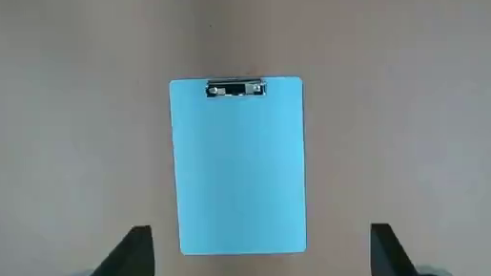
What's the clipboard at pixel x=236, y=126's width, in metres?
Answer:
0.222 metres
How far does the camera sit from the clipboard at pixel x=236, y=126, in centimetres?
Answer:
62.6 centimetres
